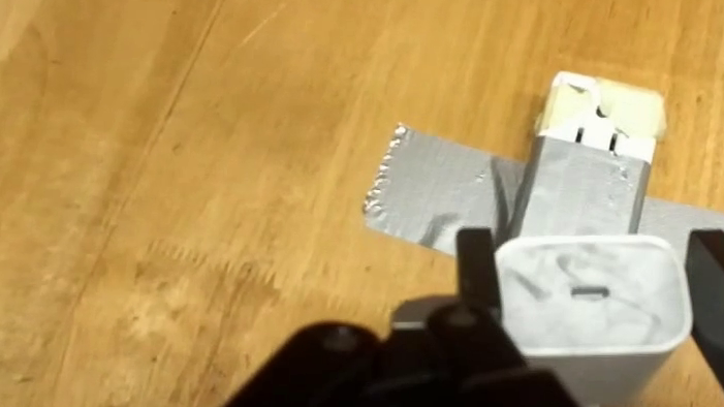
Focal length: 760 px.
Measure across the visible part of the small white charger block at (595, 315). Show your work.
Actual size ≈ 4.1 cm
Opposite edges: (588, 236), (603, 405)
Size in the image = √((603 − 588)² + (405 − 236)²) = 170 px
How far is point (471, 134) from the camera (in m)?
0.316
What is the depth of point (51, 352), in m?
0.286
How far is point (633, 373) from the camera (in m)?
0.165
